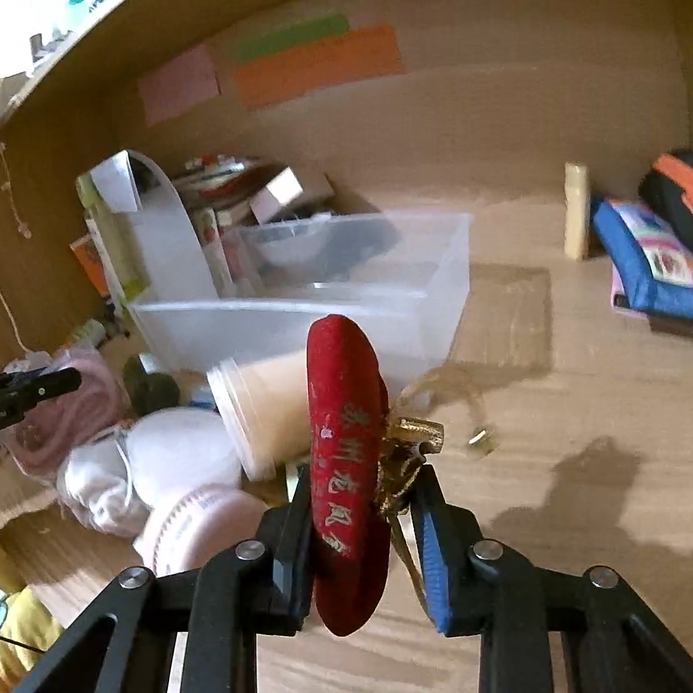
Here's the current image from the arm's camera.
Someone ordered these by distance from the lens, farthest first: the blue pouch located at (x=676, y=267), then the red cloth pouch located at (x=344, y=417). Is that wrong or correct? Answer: correct
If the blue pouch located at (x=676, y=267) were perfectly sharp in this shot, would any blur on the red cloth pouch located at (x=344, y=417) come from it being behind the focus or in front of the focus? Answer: in front of the focus
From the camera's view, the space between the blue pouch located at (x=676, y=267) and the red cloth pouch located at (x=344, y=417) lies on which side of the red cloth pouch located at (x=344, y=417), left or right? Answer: right
